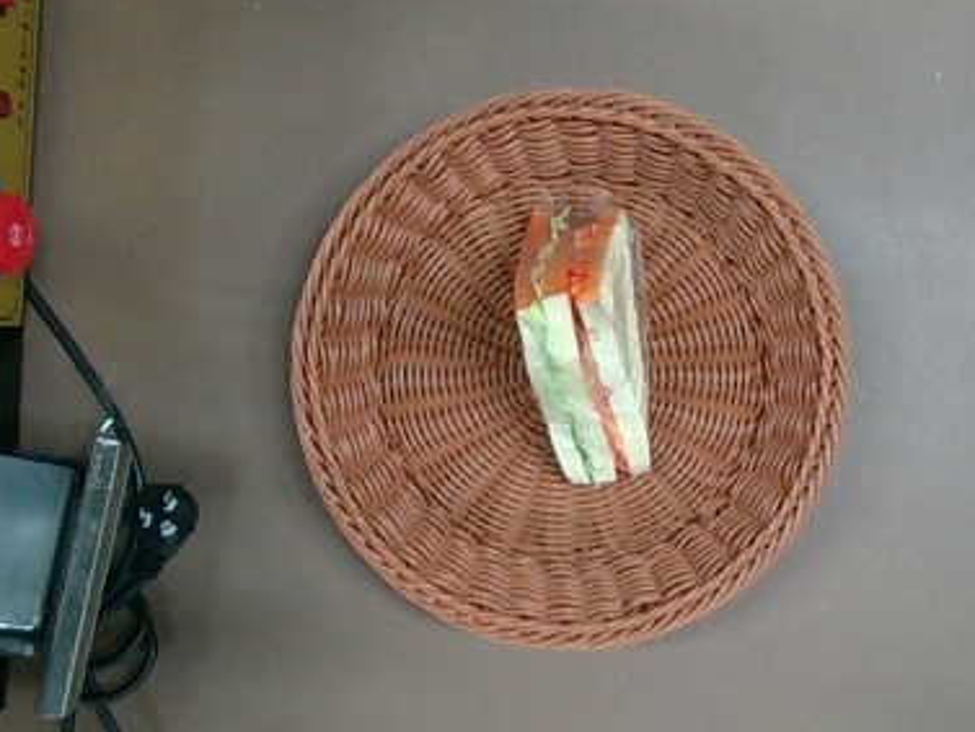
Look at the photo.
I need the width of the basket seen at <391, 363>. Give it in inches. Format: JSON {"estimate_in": 11}
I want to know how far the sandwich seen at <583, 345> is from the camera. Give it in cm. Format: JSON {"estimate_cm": 46}
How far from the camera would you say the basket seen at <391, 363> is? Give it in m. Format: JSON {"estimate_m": 0.56}
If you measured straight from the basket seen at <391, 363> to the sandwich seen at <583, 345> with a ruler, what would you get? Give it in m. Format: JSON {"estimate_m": 0.15}
